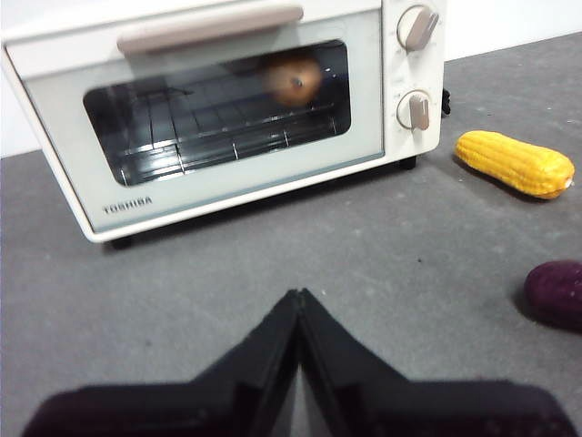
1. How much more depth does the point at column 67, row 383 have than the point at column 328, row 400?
20.0 cm
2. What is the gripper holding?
The gripper does not appear to be holding anything.
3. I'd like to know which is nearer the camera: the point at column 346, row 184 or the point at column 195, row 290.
the point at column 195, row 290
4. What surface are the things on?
They are on a dark grey, speckled surface.
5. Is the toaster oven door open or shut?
Shut
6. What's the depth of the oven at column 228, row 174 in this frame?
38.6 cm
